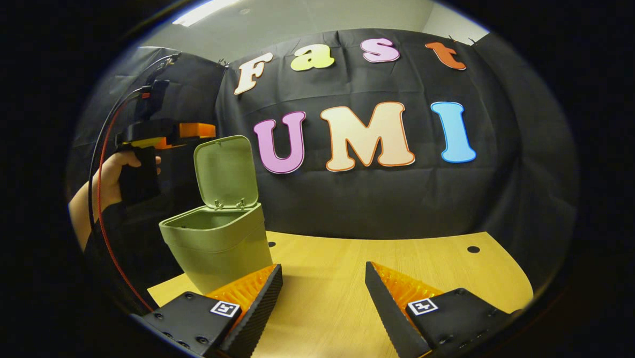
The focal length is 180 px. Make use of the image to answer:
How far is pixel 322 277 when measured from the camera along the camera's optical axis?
0.454 m

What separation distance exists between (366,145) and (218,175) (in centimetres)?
55.8

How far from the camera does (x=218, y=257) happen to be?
0.226 metres

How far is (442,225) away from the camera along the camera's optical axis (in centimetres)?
56.9

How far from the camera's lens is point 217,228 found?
0.228 meters

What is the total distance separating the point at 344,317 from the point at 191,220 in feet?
1.586

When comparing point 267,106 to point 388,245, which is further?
point 267,106

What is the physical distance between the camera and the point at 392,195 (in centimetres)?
64.8

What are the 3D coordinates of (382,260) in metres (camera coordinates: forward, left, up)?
(0.501, -0.228, -0.322)

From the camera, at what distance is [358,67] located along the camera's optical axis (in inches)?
25.46

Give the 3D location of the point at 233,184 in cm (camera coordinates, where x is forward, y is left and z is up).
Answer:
(42.2, 22.7, -1.5)

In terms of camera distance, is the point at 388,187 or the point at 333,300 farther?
the point at 388,187

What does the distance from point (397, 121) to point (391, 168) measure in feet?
0.752

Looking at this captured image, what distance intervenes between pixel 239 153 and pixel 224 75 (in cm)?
107.7

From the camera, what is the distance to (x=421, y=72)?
54.2 cm

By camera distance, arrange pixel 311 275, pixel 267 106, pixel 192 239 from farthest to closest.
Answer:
1. pixel 267 106
2. pixel 311 275
3. pixel 192 239

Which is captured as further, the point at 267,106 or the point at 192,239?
the point at 267,106

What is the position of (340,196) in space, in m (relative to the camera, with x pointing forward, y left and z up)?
(0.729, -0.097, -0.084)

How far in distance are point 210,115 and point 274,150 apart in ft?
1.951

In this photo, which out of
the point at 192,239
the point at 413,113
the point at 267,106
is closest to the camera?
the point at 192,239

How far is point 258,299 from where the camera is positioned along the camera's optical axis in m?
0.081

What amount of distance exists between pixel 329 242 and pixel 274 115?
0.748 meters

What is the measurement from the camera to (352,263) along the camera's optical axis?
1.690 feet
